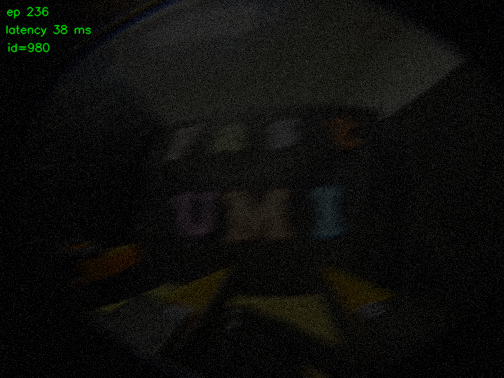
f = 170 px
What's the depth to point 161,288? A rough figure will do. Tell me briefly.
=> I'd say 747 millimetres.
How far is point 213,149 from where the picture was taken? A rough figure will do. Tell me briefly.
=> Its depth is about 1136 millimetres.
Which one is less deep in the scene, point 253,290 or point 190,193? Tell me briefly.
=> point 253,290
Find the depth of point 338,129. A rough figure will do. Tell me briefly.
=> Approximately 1012 millimetres.
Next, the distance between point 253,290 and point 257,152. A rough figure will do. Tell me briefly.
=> Straight line: 913 millimetres.
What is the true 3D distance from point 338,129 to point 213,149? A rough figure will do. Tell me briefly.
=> Around 864 millimetres.
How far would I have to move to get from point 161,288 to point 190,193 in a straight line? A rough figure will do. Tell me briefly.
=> 693 millimetres or so.
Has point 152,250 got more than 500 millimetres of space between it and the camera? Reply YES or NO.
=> YES.
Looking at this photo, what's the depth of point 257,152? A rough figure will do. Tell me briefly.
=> Its depth is about 1056 millimetres.
